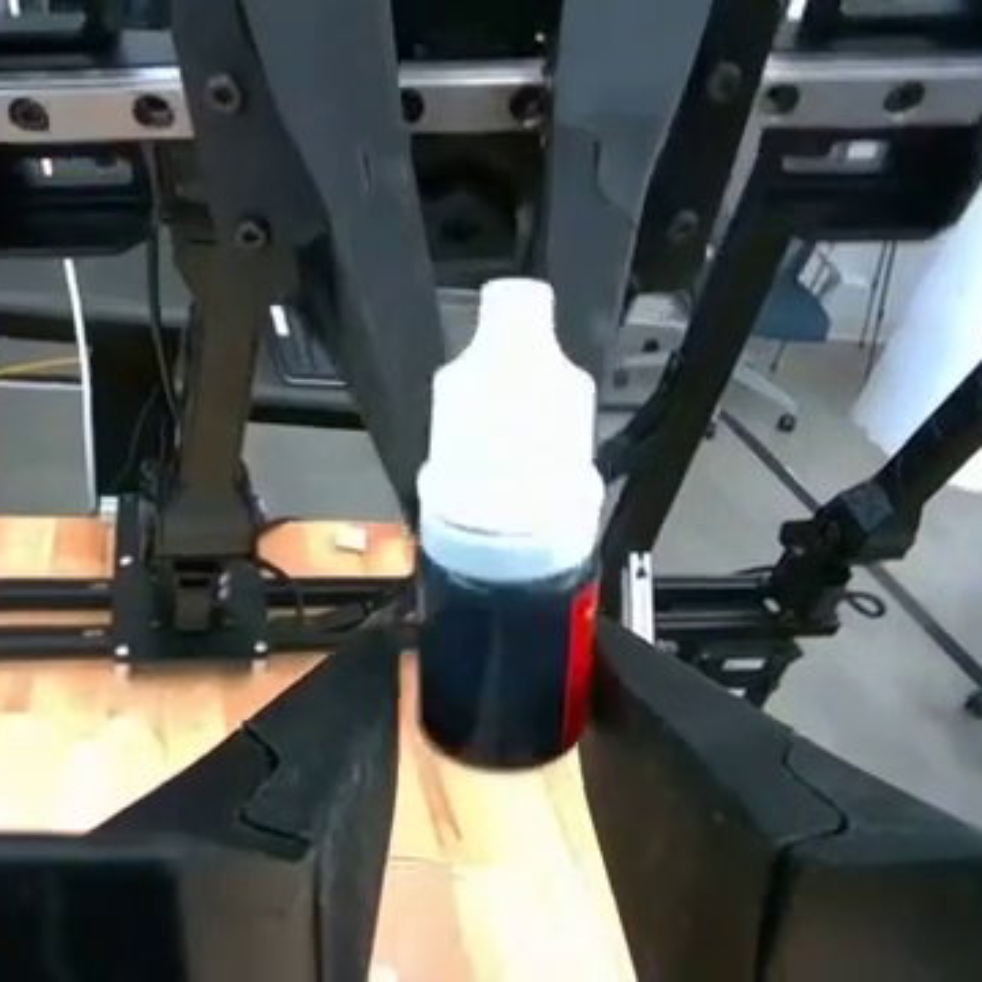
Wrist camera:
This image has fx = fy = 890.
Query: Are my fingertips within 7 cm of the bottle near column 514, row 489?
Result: Yes.
